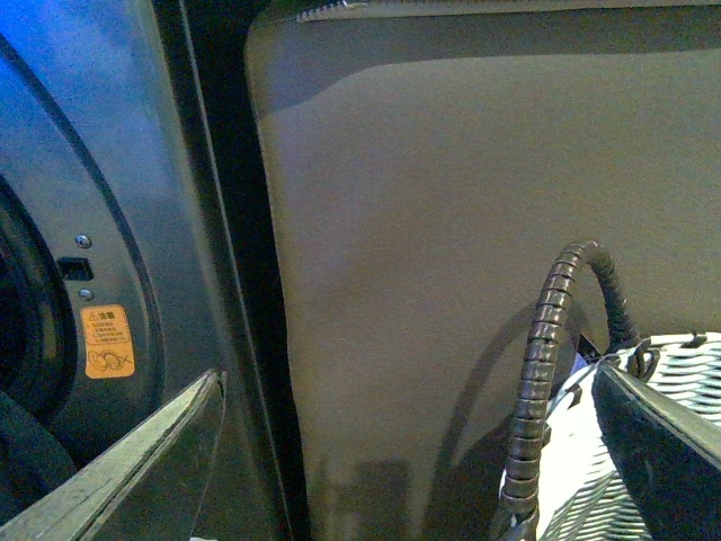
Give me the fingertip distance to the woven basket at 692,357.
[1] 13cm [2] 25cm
2
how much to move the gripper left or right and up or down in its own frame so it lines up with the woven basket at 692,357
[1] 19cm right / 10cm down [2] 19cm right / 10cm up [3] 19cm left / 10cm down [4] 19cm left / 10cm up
1
